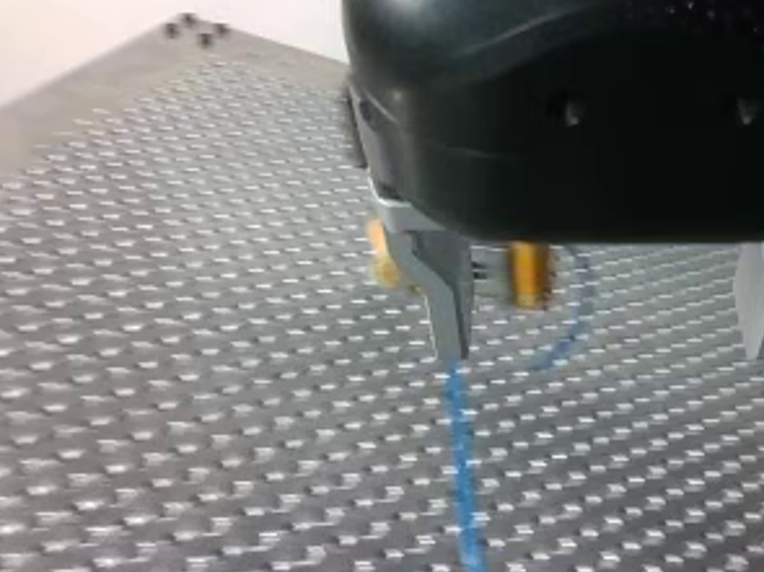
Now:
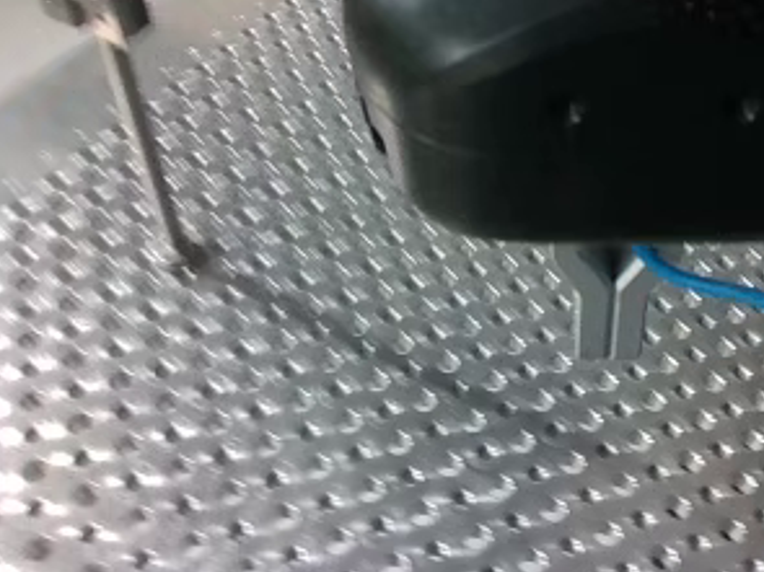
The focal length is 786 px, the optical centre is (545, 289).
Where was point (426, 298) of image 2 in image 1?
[85, 526]
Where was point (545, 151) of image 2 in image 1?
on the gripper
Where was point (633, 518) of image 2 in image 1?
out of view
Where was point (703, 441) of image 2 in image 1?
out of view
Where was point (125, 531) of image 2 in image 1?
out of view
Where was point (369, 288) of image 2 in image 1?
[18, 520]
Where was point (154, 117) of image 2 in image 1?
out of view
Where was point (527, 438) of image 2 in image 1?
out of view
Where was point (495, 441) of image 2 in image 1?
out of view
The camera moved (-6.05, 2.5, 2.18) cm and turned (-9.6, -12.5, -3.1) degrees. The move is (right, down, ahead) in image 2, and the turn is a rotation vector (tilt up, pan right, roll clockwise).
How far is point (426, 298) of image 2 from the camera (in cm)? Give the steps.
In image 1: (85, 526)
Lens distortion: small
Corrected for the turn = (85, 526) rotated by (9.6, 12.5, 3.1) degrees = (295, 355)
Disparity in x = 295 - 426 = -131 px
Pixels from centre = 295 - 545 = -250 px
Depth = (focal length * move right - pixels from centre * move ahead) / disparity = (786 * (-6.05) - (-250) * 2.18) / (-131) = (-4755.3 - (-545)) / (-131) = -4210.3 / (-131) = 32.1 cm
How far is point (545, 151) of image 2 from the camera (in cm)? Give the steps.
In image 1: it moves with the camera, so can't triangulate
Depth: about 8.5 cm
